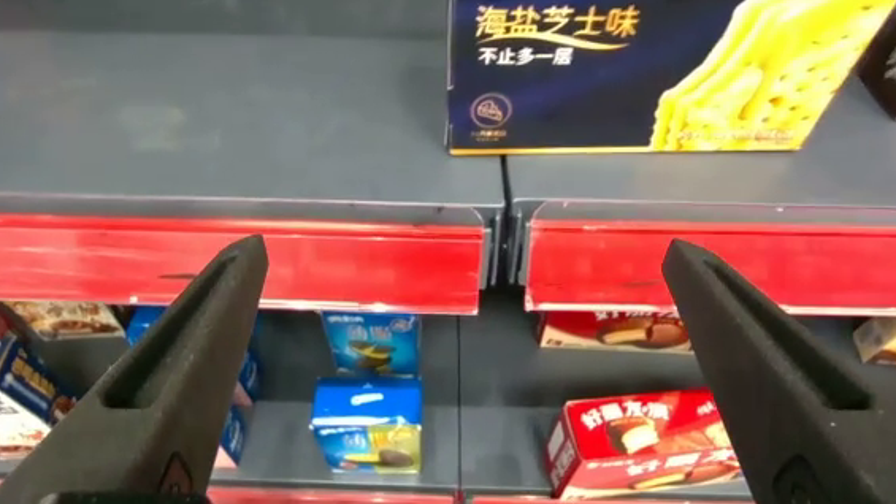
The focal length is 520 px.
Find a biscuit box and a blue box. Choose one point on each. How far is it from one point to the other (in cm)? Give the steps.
Biscuit box: pixel (616, 68), depth ~ 20.0 cm
Blue box: pixel (365, 414), depth ~ 45.1 cm
Difference across the image ~ 24.2 cm
Depth difference = 45.1 - 20.0 = 25.1 cm
Straight-line distance = sqrt(difference across the image**2 + depth difference**2) = sqrt(24.2**2 + 25.1**2) = 34.9 cm
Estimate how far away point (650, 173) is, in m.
0.222
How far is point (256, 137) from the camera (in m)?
0.245
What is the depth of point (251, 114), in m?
0.258
